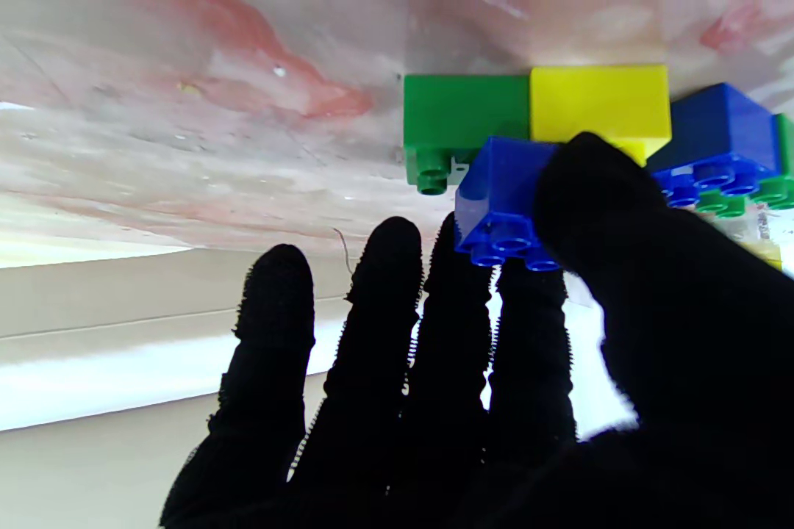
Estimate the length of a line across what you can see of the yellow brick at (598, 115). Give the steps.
Real size: about 3.4 cm
Edges: (530, 117), (669, 114)
Apparent size = sqrt((669 - 530)^2 + (117 - 114)^2) = 139 px
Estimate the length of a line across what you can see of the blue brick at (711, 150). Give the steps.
Real size: about 2.7 cm
Edges: (700, 91), (719, 189)
Apparent size = sqrt((719 - 700)^2 + (189 - 91)^2) = 100 px
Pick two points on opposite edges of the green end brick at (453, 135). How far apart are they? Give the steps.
Real size: about 3.2 cm
Edges: (404, 135), (528, 135)
Apparent size = 528 - 404 = 124 px
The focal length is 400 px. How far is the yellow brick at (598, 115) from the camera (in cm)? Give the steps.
Depth = focal length * real size / apparent size = 400 * 3.4 / 139 = 9.8 cm
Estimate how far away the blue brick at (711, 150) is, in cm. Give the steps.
Depth = focal length * real size / apparent size = 400 * 2.7 / 100 = 10.8 cm
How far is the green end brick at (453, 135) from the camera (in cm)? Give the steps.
Depth = focal length * real size / apparent size = 400 * 3.2 / 124 = 10.3 cm
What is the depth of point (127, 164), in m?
0.172
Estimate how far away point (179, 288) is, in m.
0.379
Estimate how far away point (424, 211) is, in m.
0.249
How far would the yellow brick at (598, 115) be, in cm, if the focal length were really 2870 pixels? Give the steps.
Depth = focal length * real size / apparent size = 2870 * 3.4 / 139 = 70.2 cm
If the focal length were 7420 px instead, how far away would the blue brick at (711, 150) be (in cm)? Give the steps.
Depth = focal length * real size / apparent size = 7420 * 2.7 / 100 = 200.3 cm
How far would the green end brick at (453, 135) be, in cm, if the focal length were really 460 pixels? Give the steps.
Depth = focal length * real size / apparent size = 460 * 3.2 / 124 = 11.9 cm
